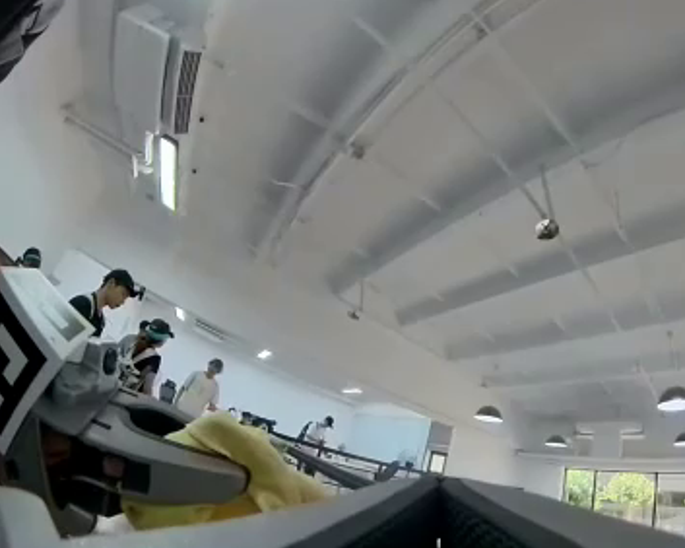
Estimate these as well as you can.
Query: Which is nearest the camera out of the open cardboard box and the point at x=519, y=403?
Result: I can't see the open cardboard box here.
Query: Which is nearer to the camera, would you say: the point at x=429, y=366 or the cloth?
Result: the cloth
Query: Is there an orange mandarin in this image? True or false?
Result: false
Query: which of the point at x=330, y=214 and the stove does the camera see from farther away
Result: I don't see the stove anywhere in the frame.
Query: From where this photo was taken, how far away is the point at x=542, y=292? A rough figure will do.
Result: 3.4 m
